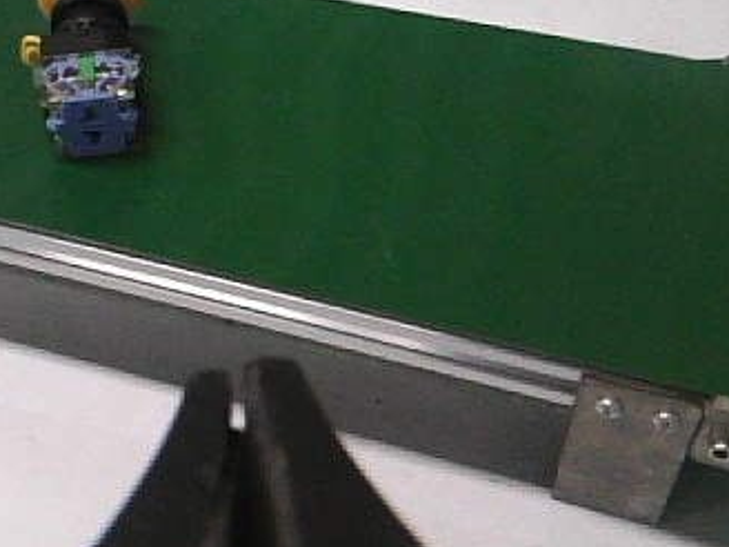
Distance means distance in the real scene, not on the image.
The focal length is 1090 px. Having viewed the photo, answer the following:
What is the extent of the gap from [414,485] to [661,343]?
9.5cm

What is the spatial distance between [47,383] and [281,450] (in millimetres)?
315

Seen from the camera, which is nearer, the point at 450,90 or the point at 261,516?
the point at 261,516

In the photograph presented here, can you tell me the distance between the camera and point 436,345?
335 millimetres

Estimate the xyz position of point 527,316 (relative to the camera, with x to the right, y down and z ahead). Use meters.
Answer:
(0.048, 0.012, 0.336)

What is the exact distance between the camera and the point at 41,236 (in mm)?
347

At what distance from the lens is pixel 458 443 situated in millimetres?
383

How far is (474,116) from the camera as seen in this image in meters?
0.389

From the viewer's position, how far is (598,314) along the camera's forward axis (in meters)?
0.337

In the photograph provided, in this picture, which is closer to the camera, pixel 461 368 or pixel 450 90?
pixel 461 368

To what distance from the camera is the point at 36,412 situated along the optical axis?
1.253 ft

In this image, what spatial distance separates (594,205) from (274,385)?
0.273m

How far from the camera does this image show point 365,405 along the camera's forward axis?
1.265 feet

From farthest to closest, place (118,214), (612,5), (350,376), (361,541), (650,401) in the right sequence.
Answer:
(612,5) → (350,376) → (118,214) → (650,401) → (361,541)

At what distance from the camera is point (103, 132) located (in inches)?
14.04

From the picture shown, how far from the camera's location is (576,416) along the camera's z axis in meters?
0.338

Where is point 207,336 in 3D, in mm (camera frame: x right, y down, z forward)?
(-54, 22, 382)

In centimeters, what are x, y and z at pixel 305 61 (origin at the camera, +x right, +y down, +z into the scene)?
(-2.1, -7.9, 40.3)

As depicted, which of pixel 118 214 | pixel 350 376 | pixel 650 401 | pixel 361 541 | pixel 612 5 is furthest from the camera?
pixel 612 5

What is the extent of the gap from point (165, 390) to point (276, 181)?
0.289 ft

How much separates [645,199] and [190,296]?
151mm

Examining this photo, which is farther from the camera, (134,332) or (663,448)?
(134,332)
